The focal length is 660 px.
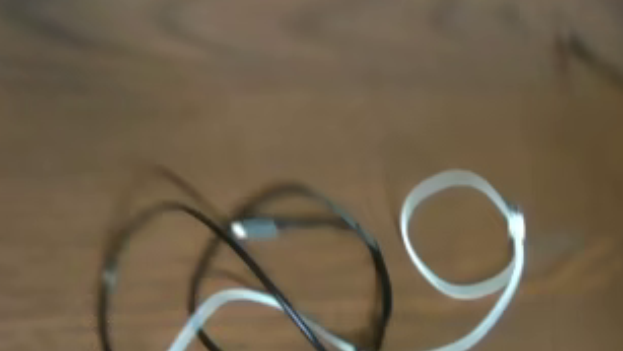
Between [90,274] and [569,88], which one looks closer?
[90,274]

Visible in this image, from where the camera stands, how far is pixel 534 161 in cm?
58.2

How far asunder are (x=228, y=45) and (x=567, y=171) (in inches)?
12.90

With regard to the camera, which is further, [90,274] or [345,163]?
[345,163]

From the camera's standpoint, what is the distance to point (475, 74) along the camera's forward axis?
589 mm

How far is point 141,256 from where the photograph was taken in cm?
41.3

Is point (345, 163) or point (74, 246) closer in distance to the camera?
point (74, 246)

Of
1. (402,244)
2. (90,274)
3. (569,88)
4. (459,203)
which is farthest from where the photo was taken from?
(569,88)

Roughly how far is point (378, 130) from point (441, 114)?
0.221 ft

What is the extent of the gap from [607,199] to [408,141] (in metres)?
0.23

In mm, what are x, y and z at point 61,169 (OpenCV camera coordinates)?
(-147, -3, 414)

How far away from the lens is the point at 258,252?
444 millimetres

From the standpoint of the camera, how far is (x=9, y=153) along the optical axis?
1.330 feet

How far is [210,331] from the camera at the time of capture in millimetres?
413

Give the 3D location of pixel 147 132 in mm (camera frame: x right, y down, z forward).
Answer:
(-104, -27, 443)

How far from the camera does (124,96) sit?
0.45 m

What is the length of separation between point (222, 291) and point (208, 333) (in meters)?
0.03

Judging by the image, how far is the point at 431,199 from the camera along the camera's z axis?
0.52 m

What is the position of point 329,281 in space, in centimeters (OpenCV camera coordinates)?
(1.4, 7.3, 45.7)

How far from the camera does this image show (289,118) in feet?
1.61

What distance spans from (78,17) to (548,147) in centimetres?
40.5

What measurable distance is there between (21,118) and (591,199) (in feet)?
1.55

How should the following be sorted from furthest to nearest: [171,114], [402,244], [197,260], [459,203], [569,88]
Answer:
[569,88], [459,203], [402,244], [171,114], [197,260]
